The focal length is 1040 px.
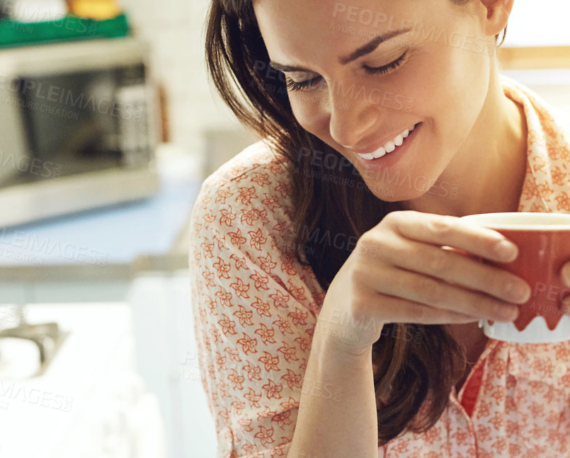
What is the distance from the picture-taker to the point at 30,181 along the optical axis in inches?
95.9

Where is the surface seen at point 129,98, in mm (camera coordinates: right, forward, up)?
(-369, 2489, 311)

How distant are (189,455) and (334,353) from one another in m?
1.54

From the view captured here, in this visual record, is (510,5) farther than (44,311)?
No

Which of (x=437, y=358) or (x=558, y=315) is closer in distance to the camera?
(x=558, y=315)

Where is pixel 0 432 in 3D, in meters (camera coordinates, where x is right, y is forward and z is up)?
(-0.40, 1.45, -0.29)

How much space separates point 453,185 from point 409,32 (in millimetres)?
276

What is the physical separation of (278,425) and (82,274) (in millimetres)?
1265

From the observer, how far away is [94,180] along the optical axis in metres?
2.49

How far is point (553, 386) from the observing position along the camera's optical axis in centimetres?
108

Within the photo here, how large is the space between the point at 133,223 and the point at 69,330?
1.96ft

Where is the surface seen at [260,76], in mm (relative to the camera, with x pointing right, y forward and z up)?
(-26, 1088, 157)

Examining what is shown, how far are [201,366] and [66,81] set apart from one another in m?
1.48

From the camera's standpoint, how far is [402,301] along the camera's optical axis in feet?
2.66

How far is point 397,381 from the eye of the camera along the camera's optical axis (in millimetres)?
1059

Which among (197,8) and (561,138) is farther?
(197,8)

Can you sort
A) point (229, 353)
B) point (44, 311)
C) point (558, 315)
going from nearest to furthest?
1. point (558, 315)
2. point (229, 353)
3. point (44, 311)

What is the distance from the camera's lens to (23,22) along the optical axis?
240 centimetres

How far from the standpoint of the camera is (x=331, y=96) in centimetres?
93

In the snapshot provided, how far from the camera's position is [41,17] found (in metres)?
2.46

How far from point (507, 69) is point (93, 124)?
1172mm

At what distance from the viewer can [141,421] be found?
194cm

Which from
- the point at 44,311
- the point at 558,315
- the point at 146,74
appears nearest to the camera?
the point at 558,315
